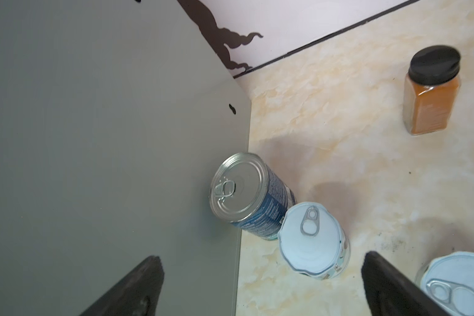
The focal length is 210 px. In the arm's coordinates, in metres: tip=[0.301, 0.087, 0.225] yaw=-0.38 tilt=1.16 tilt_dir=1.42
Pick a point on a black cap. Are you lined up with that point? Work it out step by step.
Black cap: at (434, 64)
Spot straight below the gripper: (344, 291)
Error right in the picture ≈ 0.154 m
Error up in the picture ≈ 0.173 m
Picture right, in the arm's axes = (cos(yaw), sin(yaw)) = (cos(-0.38), sin(-0.38)) = (0.929, -0.371)
Picture up, in the arm's axes = (-sin(yaw), cos(yaw)) = (0.371, 0.929)
Move = error right × picture right + error up × picture up = 0.154 × (0.929, -0.371) + 0.173 × (0.371, 0.929) = (0.207, 0.104) m
Goal = tip + move = (0.301, 0.087) + (0.207, 0.104) = (0.508, 0.191) m
Distance to move = √(0.207² + 0.104²) = 0.232 m
Lined up (within 0.02 m)? 0.232 ≥ 0.02, so no
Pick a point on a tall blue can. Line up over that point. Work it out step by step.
Tall blue can: at (246, 190)
Spot straight below the gripper: (344, 291)
Error right in the picture ≈ -0.073 m
Error up in the picture ≈ 0.092 m
Picture right, in the arm's axes = (cos(yaw), sin(yaw)) = (cos(-0.38), sin(-0.38)) = (0.929, -0.371)
Picture up, in the arm's axes = (-sin(yaw), cos(yaw)) = (0.371, 0.929)
Move = error right × picture right + error up × picture up = -0.073 × (0.929, -0.371) + 0.092 × (0.371, 0.929) = (-0.034, 0.113) m
Goal = tip + move = (0.301, 0.087) + (-0.034, 0.113) = (0.267, 0.200) m
Distance to move = √((-0.034)² + 0.113²) = 0.118 m
Already lined up (within 0.02 m)? 0.118 ≥ 0.02, so no
